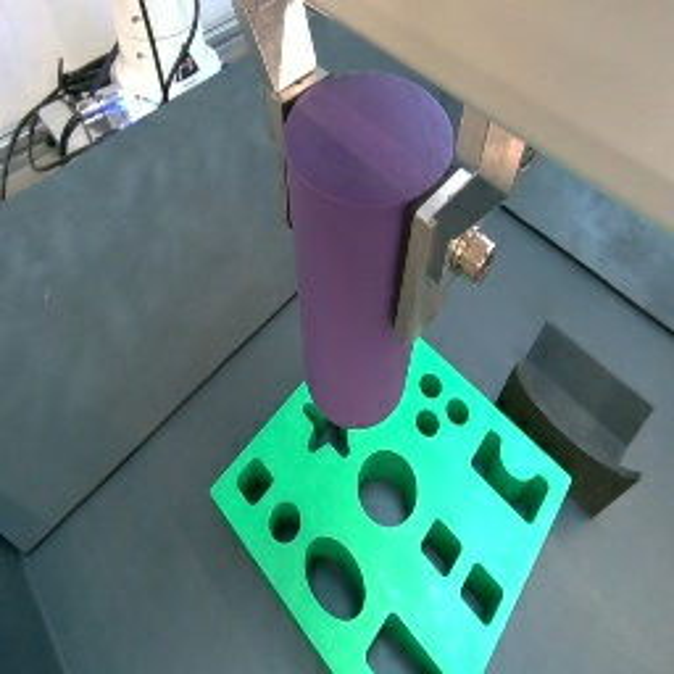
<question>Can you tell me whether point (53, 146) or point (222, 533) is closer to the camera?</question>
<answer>point (222, 533)</answer>
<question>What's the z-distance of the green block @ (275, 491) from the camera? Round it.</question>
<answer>roughly 36 cm</answer>
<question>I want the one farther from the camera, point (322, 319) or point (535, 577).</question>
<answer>point (535, 577)</answer>
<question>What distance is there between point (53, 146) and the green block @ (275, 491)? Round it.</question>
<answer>roughly 59 cm</answer>
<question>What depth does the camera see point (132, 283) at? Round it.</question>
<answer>roughly 41 cm</answer>
